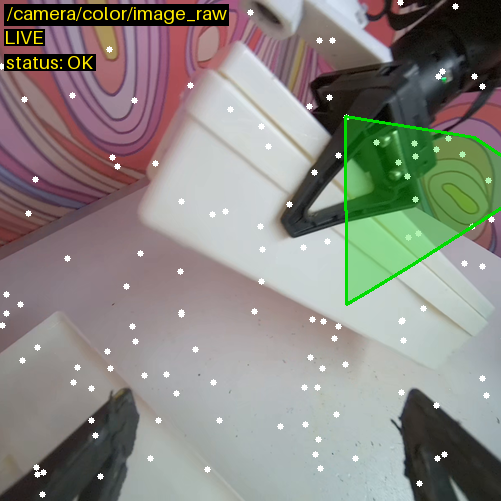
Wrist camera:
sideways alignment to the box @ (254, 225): 7mm left
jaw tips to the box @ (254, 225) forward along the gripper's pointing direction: 91mm
